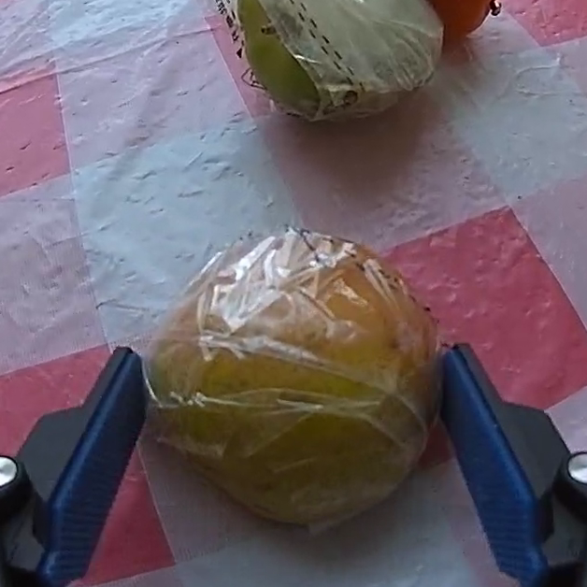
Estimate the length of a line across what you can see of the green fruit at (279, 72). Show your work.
Actual size ≈ 3.4 cm
Opposite edges: (237, 11), (309, 116)
Size in the image = sqrt((309 - 237)^2 + (116 - 11)^2) = 127 px
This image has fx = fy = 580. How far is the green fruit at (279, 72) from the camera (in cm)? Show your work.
Distance from the camera = focal length * actual size / size in the image = 580 * 3.4 / 127 = 15.5 cm
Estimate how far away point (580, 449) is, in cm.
11.6
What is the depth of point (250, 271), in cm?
11.0
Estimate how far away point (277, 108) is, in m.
0.176
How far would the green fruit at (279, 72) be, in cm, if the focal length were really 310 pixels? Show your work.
Distance from the camera = focal length * actual size / size in the image = 310 * 3.4 / 127 = 8.3 cm
